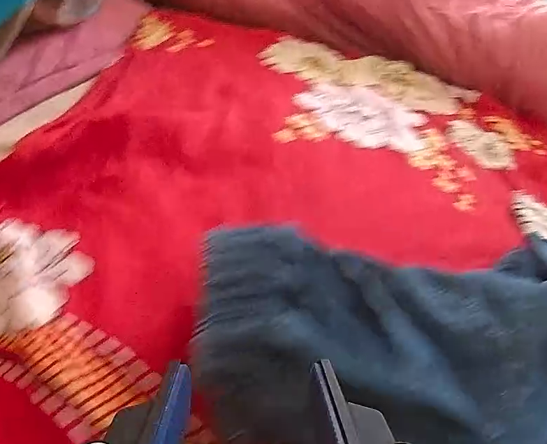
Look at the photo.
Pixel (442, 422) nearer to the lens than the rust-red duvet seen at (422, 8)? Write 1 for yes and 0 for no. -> 1
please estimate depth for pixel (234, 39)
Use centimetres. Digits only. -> 61
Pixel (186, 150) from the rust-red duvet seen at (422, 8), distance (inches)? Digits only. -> 22
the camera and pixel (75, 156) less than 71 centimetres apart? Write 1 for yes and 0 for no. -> 1
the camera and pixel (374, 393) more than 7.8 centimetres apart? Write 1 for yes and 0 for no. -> 1
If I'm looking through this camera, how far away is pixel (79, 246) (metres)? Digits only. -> 0.25
